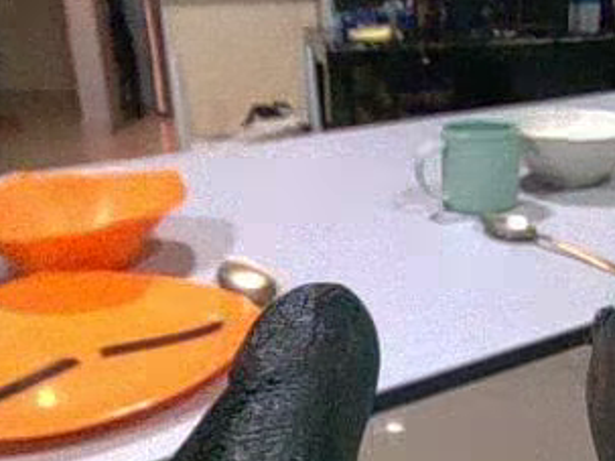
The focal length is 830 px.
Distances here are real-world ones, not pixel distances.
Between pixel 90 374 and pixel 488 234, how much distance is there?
1.101 ft

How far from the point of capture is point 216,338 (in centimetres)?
51.1

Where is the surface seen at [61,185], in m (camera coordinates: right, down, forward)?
(-0.195, -0.035, 0.699)

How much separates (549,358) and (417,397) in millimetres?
87

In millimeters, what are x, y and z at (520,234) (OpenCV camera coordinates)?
(171, 4, 650)

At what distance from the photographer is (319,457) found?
6.7 cm

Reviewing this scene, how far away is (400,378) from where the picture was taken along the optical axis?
17.91 inches

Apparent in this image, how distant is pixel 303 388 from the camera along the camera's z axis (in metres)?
0.073

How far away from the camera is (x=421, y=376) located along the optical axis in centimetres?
45.5

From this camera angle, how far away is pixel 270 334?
8.3cm

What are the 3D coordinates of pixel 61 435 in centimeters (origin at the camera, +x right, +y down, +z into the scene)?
(-12.1, 10.2, 42.6)

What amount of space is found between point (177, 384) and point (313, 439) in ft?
1.307

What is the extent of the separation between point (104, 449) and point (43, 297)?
7.74 inches

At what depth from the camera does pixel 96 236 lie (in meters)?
0.603

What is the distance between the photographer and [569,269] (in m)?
0.585

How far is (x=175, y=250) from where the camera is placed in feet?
2.256
